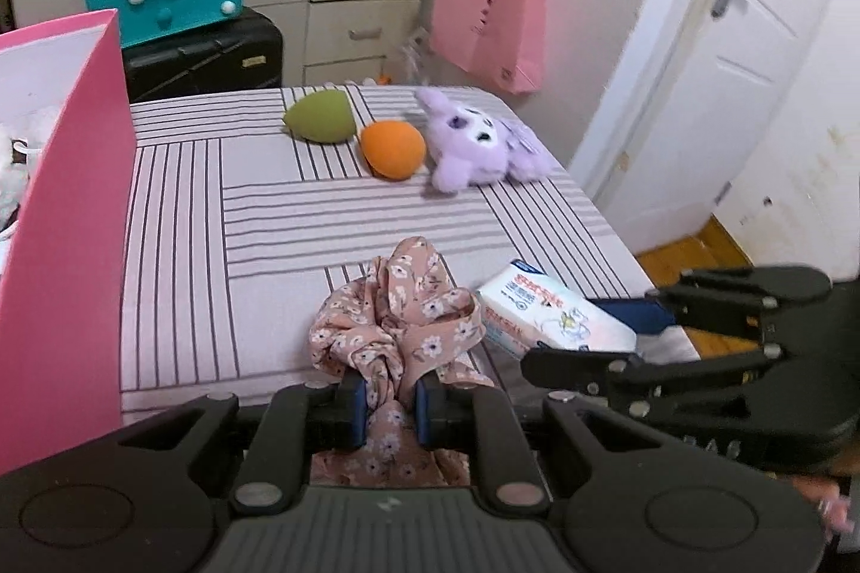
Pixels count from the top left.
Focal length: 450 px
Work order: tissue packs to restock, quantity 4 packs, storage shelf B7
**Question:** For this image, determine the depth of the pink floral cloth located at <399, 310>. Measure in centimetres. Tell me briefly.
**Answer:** 14.1 cm or so.

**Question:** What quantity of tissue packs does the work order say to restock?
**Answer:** 4 packs

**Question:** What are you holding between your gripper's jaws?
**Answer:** A pink floral cloth

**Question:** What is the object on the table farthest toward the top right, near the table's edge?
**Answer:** A purple plush toy

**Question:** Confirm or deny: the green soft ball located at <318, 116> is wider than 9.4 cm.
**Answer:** No

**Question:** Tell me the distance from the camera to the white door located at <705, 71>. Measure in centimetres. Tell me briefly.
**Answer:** It's 71.6 cm away.

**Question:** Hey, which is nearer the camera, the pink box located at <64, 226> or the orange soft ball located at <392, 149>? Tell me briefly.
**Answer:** The pink box is the nearer one.

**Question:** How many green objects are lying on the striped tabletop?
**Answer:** There is one green object on the tabletop.

